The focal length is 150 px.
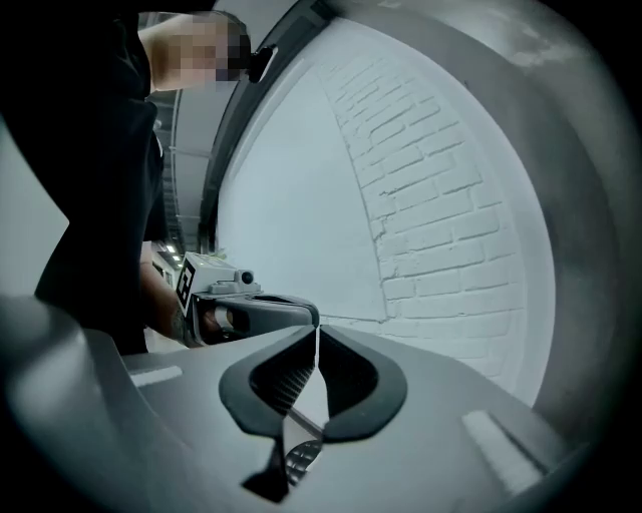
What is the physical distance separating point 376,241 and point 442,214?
0.204 m

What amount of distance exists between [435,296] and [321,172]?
63.2 cm

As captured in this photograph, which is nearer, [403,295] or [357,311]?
[403,295]

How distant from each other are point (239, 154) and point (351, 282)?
1.910 meters

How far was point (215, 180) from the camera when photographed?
257.4 cm

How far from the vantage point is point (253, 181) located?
1.231m

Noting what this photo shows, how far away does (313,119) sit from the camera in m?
0.658

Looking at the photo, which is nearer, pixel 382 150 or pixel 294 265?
pixel 382 150

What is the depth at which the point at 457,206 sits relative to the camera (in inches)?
11.31

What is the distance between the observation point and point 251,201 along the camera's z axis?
1.251 meters

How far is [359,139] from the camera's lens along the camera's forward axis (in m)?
0.479

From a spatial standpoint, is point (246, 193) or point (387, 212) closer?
point (387, 212)

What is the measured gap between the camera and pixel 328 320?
62.1cm

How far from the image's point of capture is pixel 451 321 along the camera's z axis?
297mm

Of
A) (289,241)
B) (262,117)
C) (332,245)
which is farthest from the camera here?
(262,117)

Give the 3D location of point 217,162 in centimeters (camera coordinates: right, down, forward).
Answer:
(-189.4, -164.5, 218.3)

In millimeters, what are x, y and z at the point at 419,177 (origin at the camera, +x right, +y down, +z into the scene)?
(269, -208, 350)

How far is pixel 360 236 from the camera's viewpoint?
1.654 feet

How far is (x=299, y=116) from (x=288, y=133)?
5.20 inches

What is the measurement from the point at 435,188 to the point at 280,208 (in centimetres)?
79.2

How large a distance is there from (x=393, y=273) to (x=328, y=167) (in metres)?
0.496

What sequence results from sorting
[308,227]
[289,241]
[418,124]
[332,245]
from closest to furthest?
[418,124] → [332,245] → [308,227] → [289,241]

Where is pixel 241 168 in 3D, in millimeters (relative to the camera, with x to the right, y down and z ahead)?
(-962, -1014, 1551)
